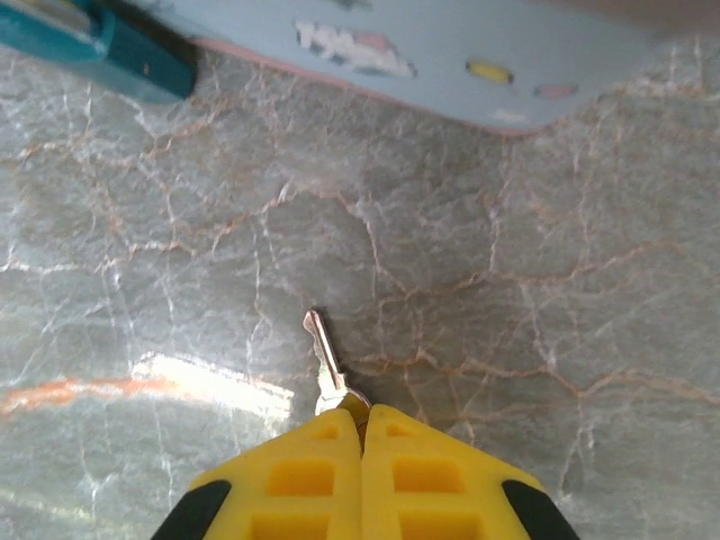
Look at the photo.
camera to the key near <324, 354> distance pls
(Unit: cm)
It's roughly 9 cm from the lens.
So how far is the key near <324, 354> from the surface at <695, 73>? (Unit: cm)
It comes to 9 cm.
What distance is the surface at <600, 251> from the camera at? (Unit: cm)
Approximately 8 cm.
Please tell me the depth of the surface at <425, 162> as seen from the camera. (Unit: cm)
Approximately 9 cm.
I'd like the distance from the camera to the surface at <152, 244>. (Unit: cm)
That's 10 cm.
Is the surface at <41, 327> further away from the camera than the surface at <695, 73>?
Yes
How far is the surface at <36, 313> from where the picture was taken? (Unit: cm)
Maybe 10 cm.
